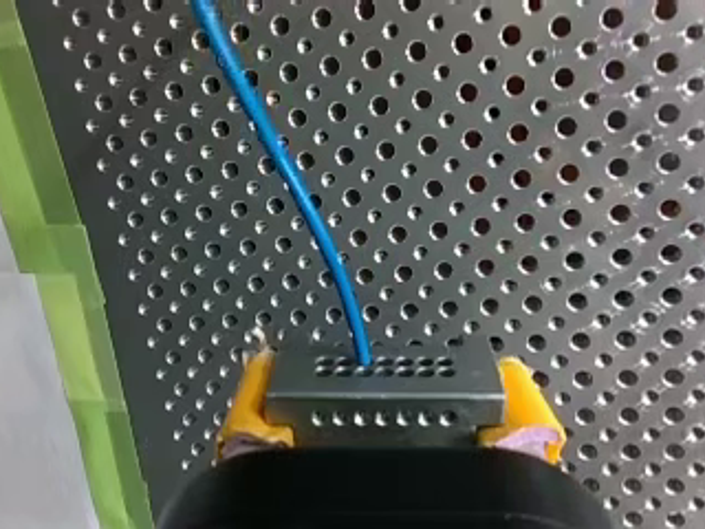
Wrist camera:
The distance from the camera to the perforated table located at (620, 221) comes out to 29.4 cm.
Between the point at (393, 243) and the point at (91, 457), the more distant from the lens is the point at (91, 457).
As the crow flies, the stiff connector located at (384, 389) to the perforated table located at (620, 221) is 21.9 cm.
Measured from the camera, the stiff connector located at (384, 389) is 11.1 cm away.
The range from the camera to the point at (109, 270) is 37.2 cm.
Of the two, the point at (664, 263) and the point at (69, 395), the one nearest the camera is the point at (664, 263).
